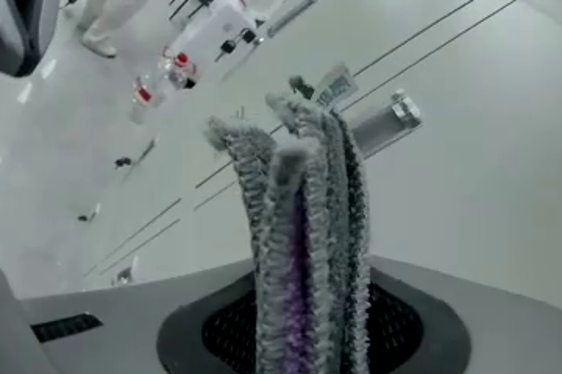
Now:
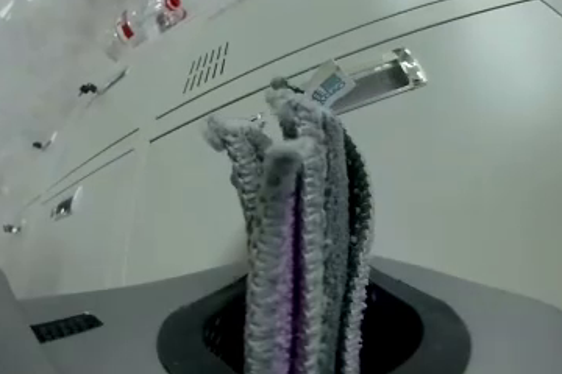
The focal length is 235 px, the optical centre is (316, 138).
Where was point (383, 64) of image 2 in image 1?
[384, 107]
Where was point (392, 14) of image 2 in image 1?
[386, 53]
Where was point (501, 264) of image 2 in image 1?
[515, 279]
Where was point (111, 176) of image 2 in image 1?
[165, 243]
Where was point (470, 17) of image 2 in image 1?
[458, 39]
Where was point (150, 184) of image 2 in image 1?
[204, 248]
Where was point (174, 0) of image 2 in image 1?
[181, 57]
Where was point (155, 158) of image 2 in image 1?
[202, 223]
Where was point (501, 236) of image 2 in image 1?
[513, 254]
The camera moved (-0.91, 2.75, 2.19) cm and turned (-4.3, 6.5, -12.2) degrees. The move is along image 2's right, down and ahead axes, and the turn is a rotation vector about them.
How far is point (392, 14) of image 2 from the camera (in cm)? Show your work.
Same point in image 1: (386, 53)
Lens distortion: too large to triangulate
Depth ≈ 19.6 cm
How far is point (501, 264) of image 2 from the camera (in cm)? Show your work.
Same point in image 1: (515, 279)
Lens distortion: too large to triangulate
Depth ≈ 8.3 cm
